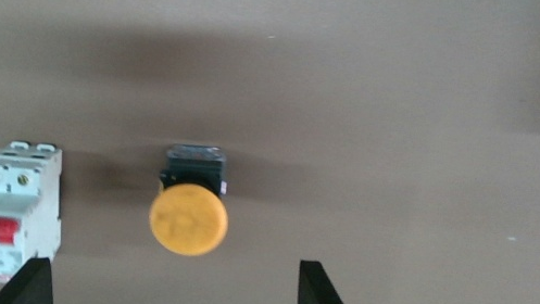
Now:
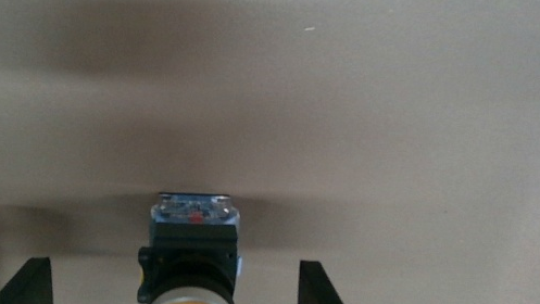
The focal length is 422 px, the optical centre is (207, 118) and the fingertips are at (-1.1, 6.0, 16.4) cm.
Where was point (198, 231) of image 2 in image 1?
[197, 163]
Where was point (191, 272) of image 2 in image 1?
[191, 179]
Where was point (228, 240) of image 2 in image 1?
[217, 169]
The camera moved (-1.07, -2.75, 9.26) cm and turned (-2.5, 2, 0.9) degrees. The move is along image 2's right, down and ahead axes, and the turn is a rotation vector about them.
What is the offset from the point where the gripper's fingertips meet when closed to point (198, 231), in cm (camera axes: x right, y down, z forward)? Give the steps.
Match in image 1: (197, 163)
Lens distortion: small
Corrected for the turn = (197, 163) rotated by (2.5, -2, -0.9) degrees = (183, 145)
Disparity in y = 145 − 231 = -86 px
Pixels from centre = 145 − 118 = 27 px
Depth = (focal length × move down − pixels from centre × move ahead) / disparity = (422 × (-2.75) − 27 × 9.26) / (-86) = (-1160.5 − 250.02) / (-86) = -1410.52 / (-86) = 16.4 cm
Right of the camera = (x − centre x) × depth / focal length = (198 − 207) × 16.4 / 422 = -0.3 cm
Down from the camera = (y − centre y) × depth / focal length = (231 − 118) × 16.4 / 422 = 4.4 cm
From the fingertips = (right, down, depth) − fingertips = (-0.3, 4.4, 16.4) − (-1.1, 6.0, 16.4) = (0.8, -1.6, 0.0) cm
Between the fingers? maybe
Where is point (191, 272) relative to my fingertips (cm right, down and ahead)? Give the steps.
Match in image 1: (191, 179)
Lens distortion: small
Corrected for the turn = (191, 179) rotated by (2.5, -2, -0.9) degrees = (177, 161)
Disparity in y = 161 − 272 = -111 px
Pixels from centre = 161 − 118 = 43 px
Depth = (focal length × move down − pixels from centre × move ahead) / disparity = (422 × (-2.75) − 43 × 9.26) / (-111) = (-1160.5 − 398.18) / (-111) = -1558.68 / (-111) = 14.0 cm
Right of the camera = (x − centre x) × depth / focal length = (191 − 207) × 14.0 / 422 = -0.5 cm
Down from the camera = (y − centre y) × depth / focal length = (272 − 118) × 14.0 / 422 = 5.1 cm
From the fingertips = (right, down, depth) − fingertips = (-0.5, 5.1, 14.0) − (-1.1, 6.0, 16.4) = (0.6, -0.9, -2.4) cm
Between the fingers? maybe
